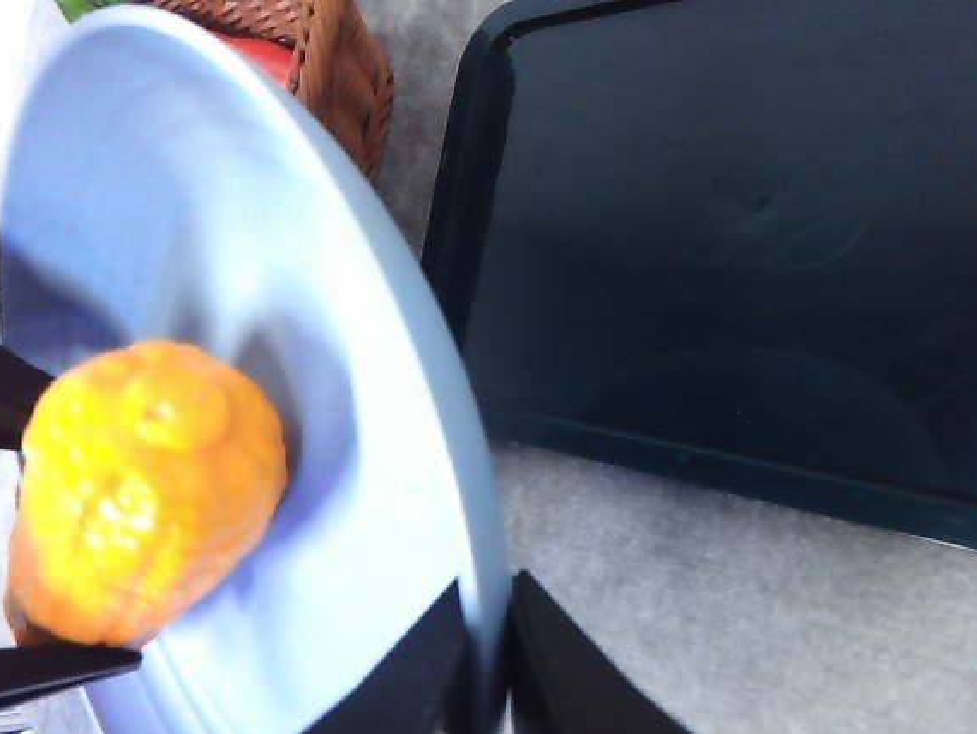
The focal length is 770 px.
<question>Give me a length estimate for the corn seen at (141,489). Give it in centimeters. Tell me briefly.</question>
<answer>close to 6.9 centimeters</answer>
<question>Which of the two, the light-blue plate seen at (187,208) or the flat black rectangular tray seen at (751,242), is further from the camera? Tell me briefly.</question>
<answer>The flat black rectangular tray is deeper.</answer>
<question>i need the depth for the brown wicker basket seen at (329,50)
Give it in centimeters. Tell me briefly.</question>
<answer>Looks like 28.2 centimeters.</answer>
